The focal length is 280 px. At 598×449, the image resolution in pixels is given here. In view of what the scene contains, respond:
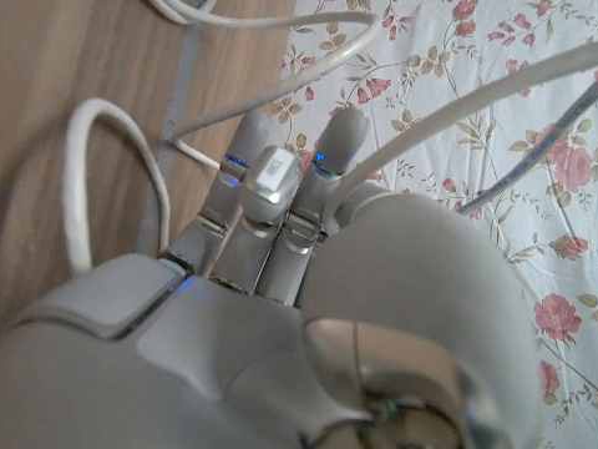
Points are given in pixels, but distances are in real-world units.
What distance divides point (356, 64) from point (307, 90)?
0.090 meters

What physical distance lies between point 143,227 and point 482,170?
482 millimetres

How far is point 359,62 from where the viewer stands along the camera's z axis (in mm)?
471

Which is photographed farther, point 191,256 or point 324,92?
point 324,92

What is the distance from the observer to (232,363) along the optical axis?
5.9 centimetres

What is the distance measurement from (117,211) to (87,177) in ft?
0.089

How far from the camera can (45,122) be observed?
0.319ft

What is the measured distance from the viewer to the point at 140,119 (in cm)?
14.8

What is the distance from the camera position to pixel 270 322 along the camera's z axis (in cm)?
7.0

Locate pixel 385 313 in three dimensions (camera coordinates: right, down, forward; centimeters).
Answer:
(1.7, 1.6, 5.5)

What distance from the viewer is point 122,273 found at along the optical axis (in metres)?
0.069

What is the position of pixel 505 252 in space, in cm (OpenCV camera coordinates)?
(31.2, 4.0, 44.2)

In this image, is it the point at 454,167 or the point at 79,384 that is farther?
the point at 454,167

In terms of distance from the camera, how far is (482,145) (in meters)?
0.455

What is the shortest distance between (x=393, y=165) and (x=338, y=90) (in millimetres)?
145

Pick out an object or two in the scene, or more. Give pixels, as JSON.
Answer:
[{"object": "cable", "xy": [76, 175]}]

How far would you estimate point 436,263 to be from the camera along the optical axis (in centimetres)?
5.8

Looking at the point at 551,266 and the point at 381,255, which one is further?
the point at 551,266
